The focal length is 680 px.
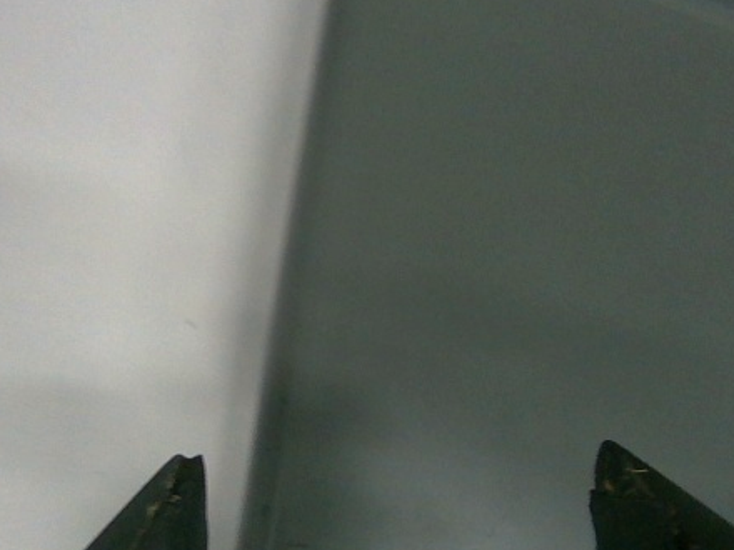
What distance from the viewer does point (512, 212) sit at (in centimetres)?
18.9

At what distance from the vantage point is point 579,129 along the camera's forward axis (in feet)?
0.670

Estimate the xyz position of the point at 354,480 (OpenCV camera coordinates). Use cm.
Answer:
(-0.3, 4.9, 15.7)

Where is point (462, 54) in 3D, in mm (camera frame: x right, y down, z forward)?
(27, -62, 196)

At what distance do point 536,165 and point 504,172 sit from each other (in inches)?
0.43

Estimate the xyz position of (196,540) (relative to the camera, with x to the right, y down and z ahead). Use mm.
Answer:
(-26, 40, 98)

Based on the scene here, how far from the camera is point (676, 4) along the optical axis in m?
0.228

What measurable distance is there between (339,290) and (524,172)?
6.6 cm

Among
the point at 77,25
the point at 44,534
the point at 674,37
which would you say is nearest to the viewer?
the point at 44,534

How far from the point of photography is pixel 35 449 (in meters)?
0.141

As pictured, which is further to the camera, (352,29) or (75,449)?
(352,29)

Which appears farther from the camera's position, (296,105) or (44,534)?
(296,105)

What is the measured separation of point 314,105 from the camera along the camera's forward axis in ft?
0.585

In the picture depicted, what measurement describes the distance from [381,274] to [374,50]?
0.063 meters

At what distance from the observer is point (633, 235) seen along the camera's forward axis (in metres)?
0.200

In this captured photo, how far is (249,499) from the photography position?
0.146 meters

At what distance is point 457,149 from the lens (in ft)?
0.616

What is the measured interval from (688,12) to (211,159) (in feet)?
0.540

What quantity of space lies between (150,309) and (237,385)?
0.089ft

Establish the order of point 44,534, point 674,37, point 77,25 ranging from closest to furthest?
point 44,534
point 77,25
point 674,37

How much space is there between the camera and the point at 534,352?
18.0 centimetres

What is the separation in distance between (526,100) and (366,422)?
0.105 meters

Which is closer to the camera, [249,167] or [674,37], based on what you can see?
[249,167]
